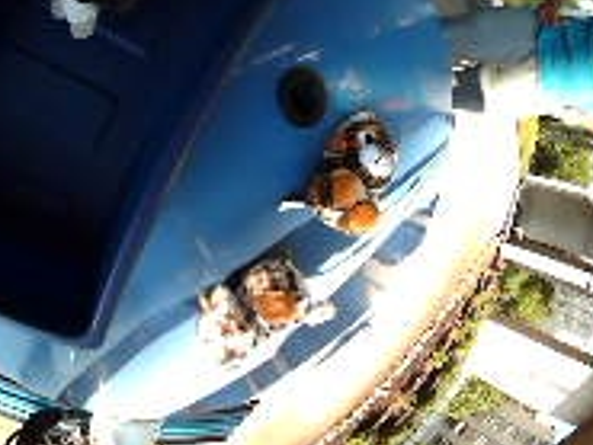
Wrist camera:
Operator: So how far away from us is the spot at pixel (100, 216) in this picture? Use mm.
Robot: 171 millimeters
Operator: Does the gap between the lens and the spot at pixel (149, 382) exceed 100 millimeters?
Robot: Yes
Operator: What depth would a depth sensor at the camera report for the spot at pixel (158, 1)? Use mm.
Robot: 135 millimeters
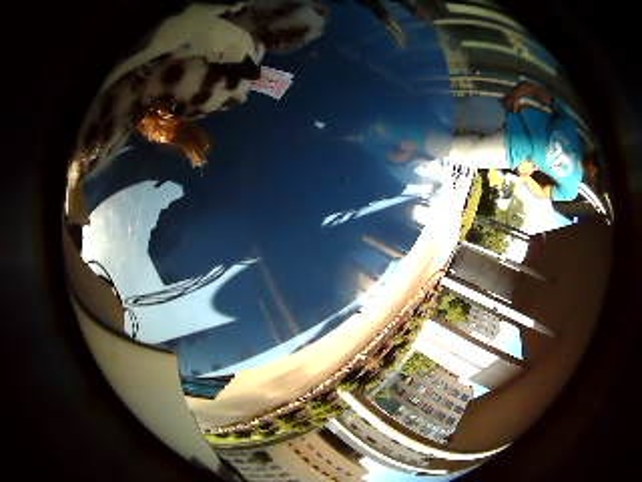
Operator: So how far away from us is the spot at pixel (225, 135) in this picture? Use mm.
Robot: 77 millimeters
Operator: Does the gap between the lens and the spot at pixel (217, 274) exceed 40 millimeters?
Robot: Yes
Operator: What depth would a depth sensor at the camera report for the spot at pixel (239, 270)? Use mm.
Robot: 112 millimeters
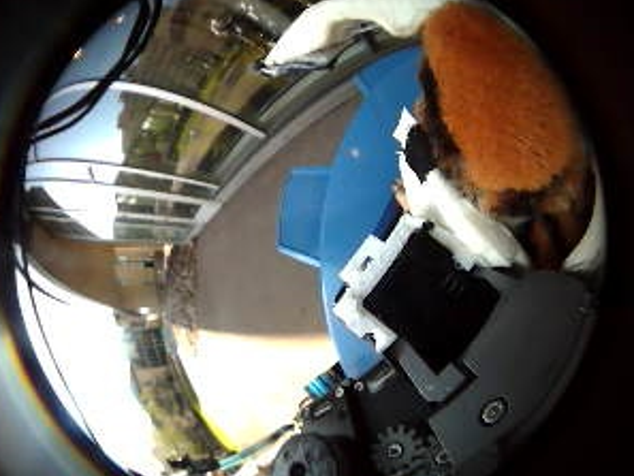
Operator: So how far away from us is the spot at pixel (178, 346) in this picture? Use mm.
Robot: 4005 millimeters
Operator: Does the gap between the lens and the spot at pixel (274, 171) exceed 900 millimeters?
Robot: Yes
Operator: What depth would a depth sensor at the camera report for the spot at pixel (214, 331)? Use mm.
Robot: 2557 millimeters
